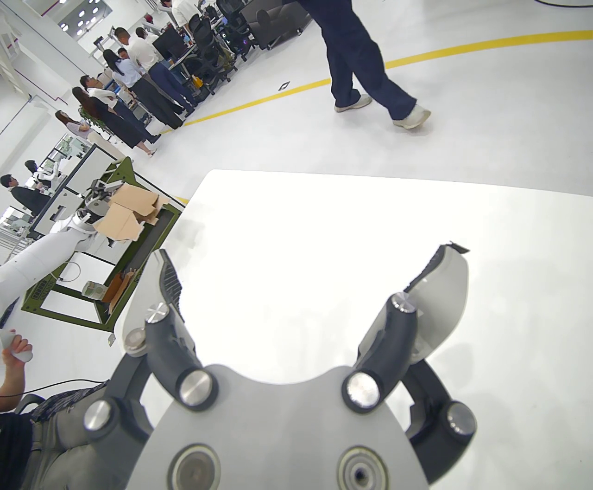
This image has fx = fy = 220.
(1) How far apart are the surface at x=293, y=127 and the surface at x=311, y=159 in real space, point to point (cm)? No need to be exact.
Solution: 51 centimetres
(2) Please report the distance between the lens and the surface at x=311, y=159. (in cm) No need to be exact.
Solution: 152 centimetres
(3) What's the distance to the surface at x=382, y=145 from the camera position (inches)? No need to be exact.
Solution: 49 inches
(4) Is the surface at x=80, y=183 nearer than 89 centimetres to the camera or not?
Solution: no
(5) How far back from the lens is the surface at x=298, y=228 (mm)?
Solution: 428 millimetres
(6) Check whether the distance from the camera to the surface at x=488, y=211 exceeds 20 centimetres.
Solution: yes
